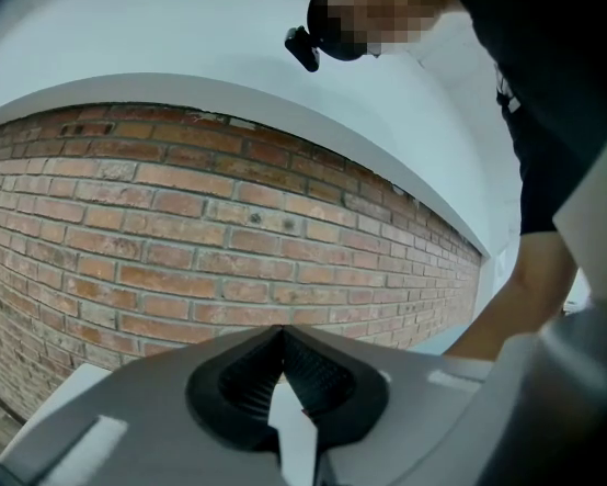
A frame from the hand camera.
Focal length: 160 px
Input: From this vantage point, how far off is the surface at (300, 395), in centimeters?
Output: 8.2 cm
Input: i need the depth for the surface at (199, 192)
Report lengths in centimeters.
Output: 31.8 cm
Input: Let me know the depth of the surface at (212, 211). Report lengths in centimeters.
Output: 33.0 cm
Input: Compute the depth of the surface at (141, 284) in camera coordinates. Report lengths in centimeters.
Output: 25.2 cm
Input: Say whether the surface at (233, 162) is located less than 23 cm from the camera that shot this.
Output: no
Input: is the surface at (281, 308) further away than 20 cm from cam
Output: yes
